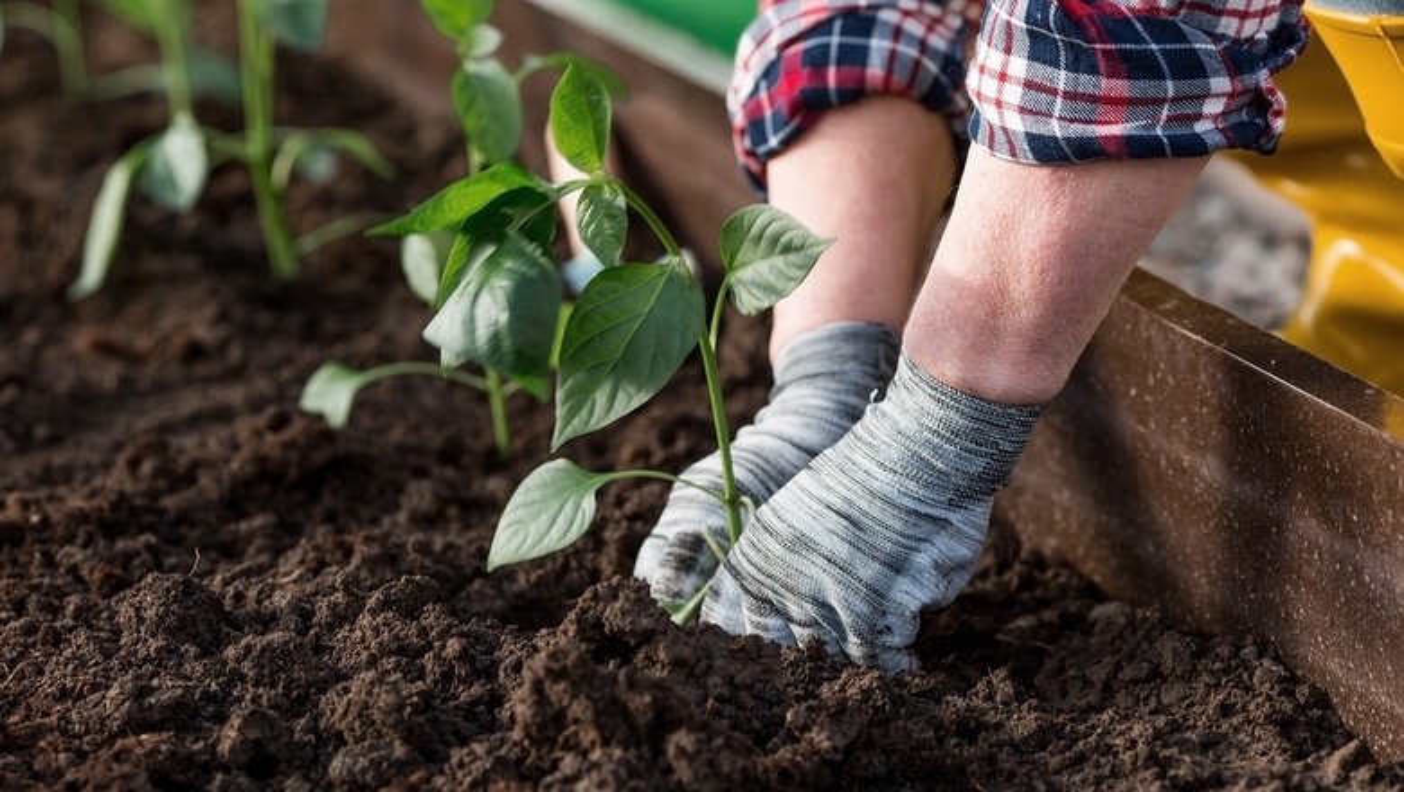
1. distance camera the gray knit glove at (875,524)
About 126 cm.
2. Can you tell how far the knitted glove cuff at (951,429) is from the camera?
The camera is 125 cm from the knitted glove cuff at (951,429).
3. Is the green leaf at (623,344) out past 200 cm from the camera?
Nope.
